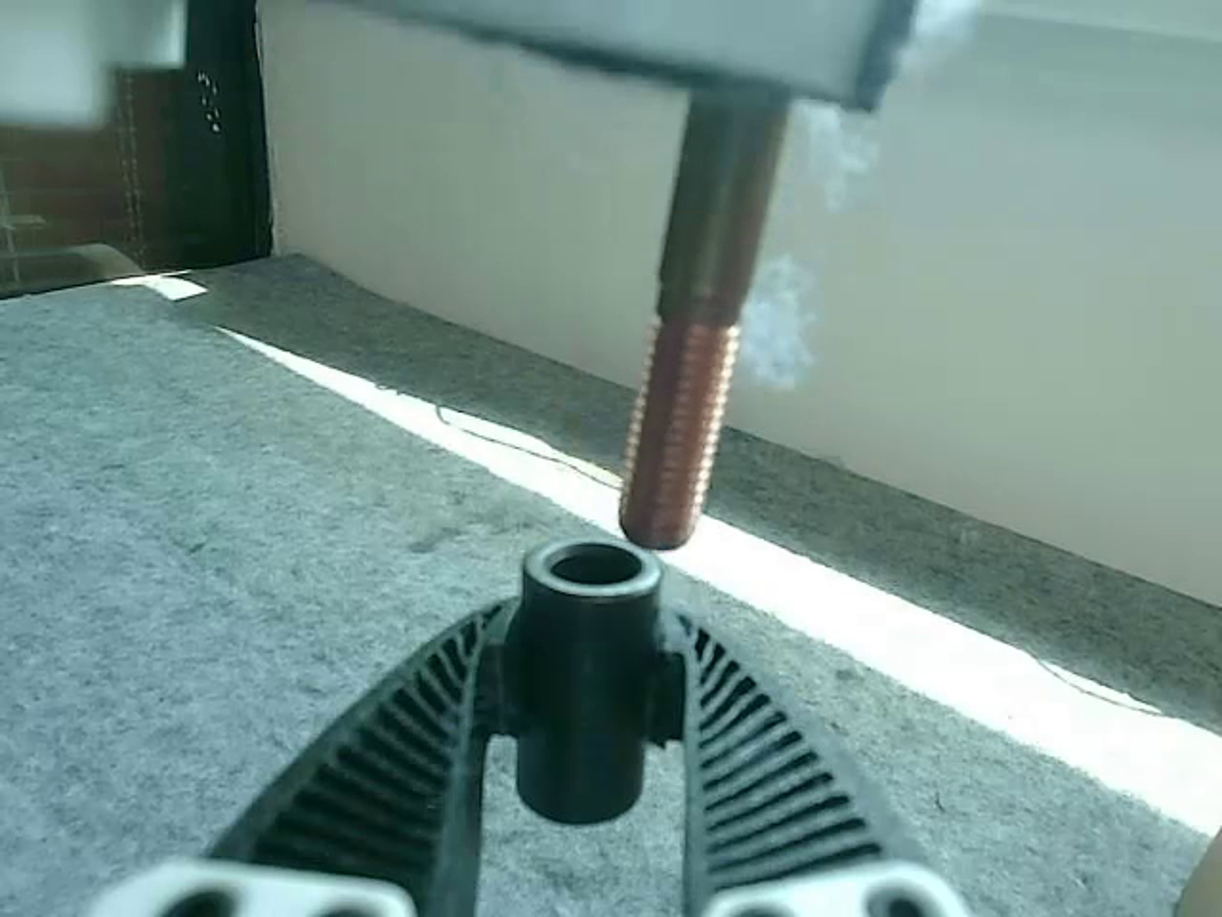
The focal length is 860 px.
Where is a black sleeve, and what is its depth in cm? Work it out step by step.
Location: (583, 686)
Edge pixels: (581, 539), (581, 824)
Span in the image = 824 - 539 = 285 px
Physical span ≈ 3.9 cm
Depth = focal length * physical span / span in the image = 860 * 3.9 / 285 = 11.8 cm
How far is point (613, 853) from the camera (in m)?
0.262
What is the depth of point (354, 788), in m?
0.086
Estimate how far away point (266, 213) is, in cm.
75.9
